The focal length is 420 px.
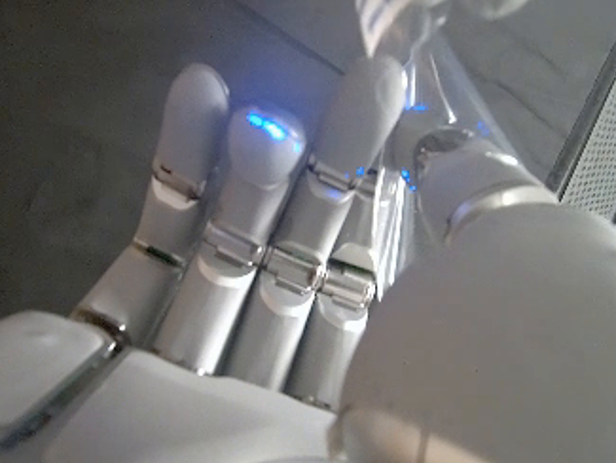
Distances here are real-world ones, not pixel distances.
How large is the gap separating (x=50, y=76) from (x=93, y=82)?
38mm

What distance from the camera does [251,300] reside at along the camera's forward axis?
0.358 ft

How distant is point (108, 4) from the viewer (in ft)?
1.39

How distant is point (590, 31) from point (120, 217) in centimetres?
71.0

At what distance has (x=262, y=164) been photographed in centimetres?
9.6

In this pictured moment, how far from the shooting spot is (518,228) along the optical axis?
0.204 ft

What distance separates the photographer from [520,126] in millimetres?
661

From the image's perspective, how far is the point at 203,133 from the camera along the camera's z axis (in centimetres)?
9.4

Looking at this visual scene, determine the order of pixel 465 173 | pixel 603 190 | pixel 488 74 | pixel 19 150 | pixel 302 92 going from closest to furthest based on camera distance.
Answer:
1. pixel 465 173
2. pixel 19 150
3. pixel 302 92
4. pixel 488 74
5. pixel 603 190

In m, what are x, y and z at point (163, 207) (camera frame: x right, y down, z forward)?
(-0.035, -0.005, 0.100)

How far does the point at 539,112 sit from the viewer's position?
0.67 metres

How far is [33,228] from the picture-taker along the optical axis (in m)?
0.41

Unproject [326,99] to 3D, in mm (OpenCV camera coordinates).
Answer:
(21, -143, 524)

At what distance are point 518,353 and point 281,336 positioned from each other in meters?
0.07

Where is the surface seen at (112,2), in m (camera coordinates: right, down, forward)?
(-0.190, -0.202, 0.425)

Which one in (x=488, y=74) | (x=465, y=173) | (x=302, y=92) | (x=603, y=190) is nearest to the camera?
(x=465, y=173)

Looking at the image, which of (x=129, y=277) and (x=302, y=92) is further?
(x=302, y=92)

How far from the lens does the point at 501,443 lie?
0.05 metres

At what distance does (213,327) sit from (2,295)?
1.374ft

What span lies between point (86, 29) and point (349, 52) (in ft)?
0.94

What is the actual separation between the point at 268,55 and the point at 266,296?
42.8cm

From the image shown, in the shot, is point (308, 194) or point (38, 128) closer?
point (308, 194)
